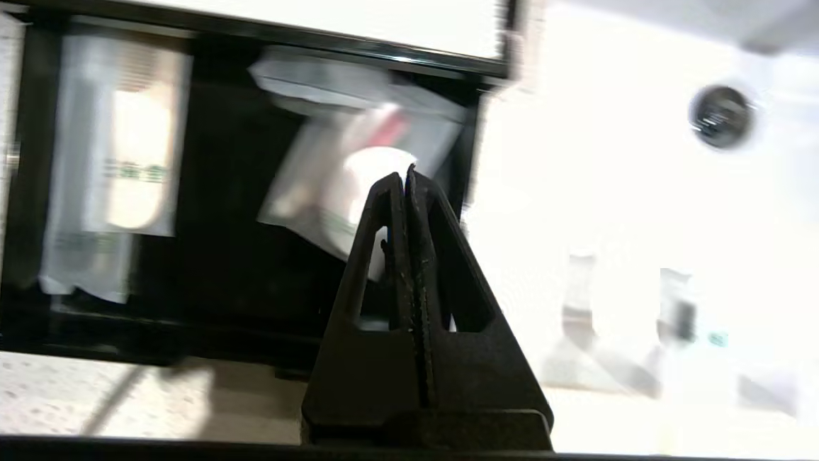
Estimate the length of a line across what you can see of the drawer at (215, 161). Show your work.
True span ≈ 15.5 cm
Endpoints: (174, 362), (245, 21)
Apparent span = √((245 − 174)² + (362 − 21)²) = 348 px
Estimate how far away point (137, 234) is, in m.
0.235
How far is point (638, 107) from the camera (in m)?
0.421
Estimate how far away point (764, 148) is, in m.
0.434
